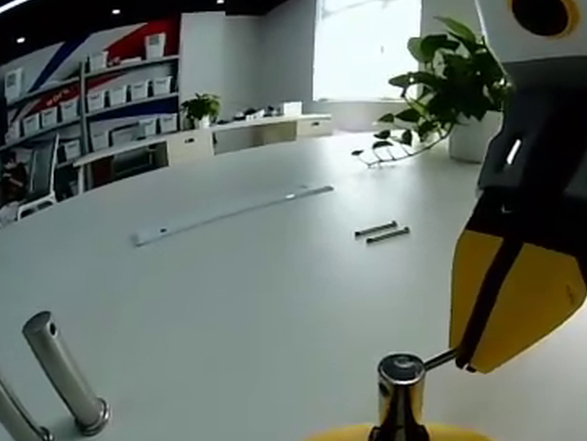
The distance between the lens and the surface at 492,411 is 0.123 meters.
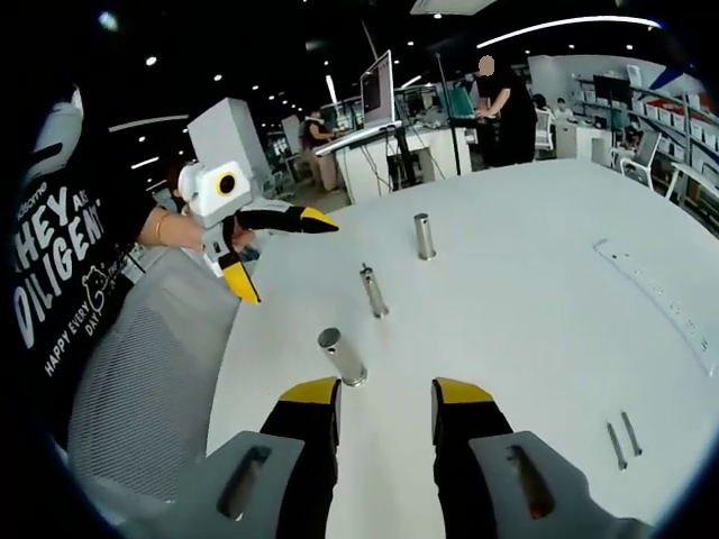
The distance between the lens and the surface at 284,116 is 4.090 meters.
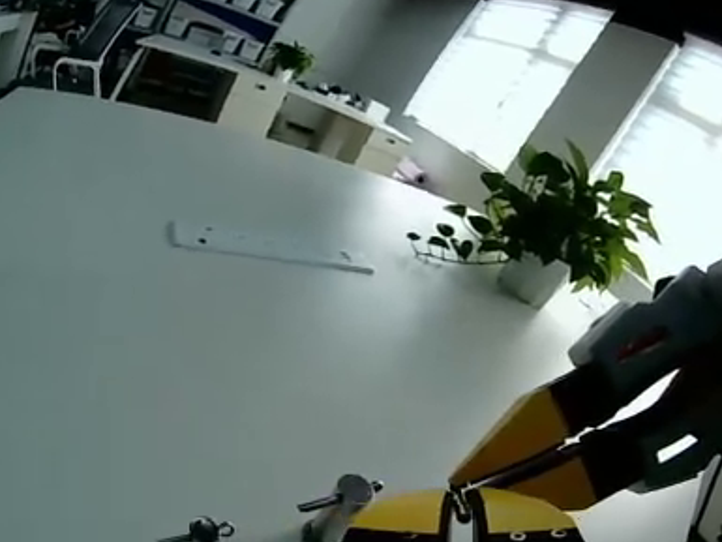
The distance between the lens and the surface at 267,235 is 0.533 meters.
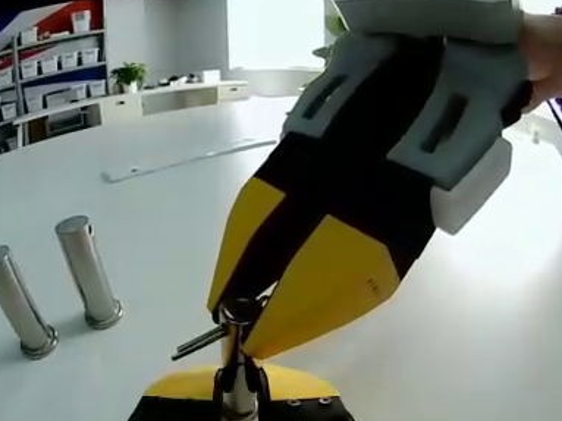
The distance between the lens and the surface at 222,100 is 3.118 meters.
